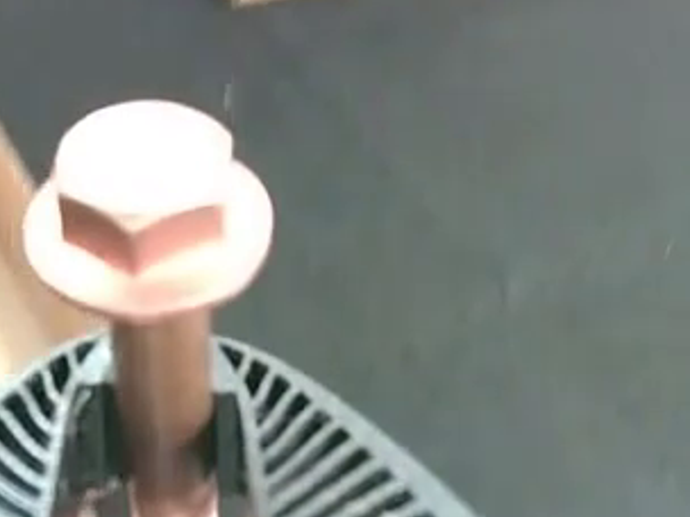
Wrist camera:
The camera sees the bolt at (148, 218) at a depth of 92 mm.
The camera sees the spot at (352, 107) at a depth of 449 mm.
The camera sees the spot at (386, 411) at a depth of 338 mm.
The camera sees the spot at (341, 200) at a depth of 404 mm.
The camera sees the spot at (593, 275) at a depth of 398 mm.
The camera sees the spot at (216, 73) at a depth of 449 mm.
